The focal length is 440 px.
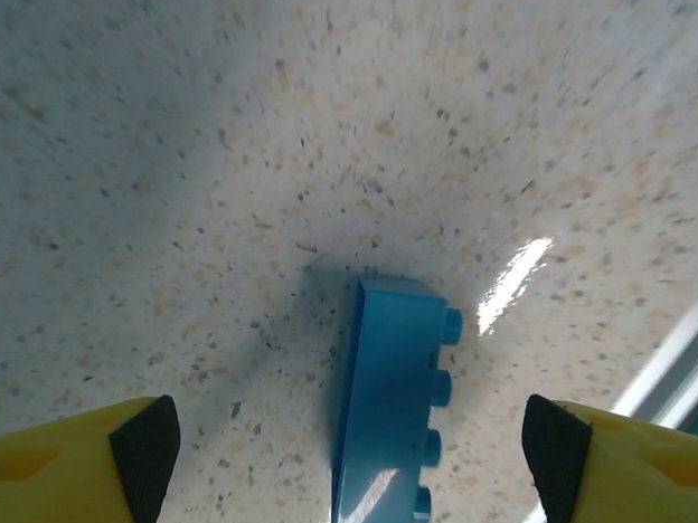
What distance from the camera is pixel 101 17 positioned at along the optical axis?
12.0 centimetres

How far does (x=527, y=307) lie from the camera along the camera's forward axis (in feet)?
0.43

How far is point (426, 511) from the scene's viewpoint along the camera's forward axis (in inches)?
4.26

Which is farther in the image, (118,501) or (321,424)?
(321,424)

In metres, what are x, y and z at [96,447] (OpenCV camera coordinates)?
(-0.039, 0.029, 0.066)

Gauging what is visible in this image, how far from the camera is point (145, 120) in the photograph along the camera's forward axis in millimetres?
123

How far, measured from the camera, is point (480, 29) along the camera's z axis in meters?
0.12

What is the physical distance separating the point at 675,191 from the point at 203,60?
0.14 metres

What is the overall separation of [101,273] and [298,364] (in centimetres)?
6.4

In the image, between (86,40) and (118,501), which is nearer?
(118,501)

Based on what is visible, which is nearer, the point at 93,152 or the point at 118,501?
the point at 118,501

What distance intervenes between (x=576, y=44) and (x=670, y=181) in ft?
0.16

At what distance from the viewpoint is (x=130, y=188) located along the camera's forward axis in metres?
0.12

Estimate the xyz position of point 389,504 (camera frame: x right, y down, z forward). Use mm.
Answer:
(10, 59, 105)

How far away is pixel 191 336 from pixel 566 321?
0.11 metres

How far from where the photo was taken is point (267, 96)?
4.86 inches

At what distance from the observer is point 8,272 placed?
0.13m

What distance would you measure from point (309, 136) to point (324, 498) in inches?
4.38

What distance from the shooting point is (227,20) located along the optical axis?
0.12 meters

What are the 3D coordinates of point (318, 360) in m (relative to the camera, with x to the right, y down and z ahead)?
(-0.009, 0.030, 0.132)

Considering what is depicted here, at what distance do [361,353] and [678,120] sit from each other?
0.384 feet
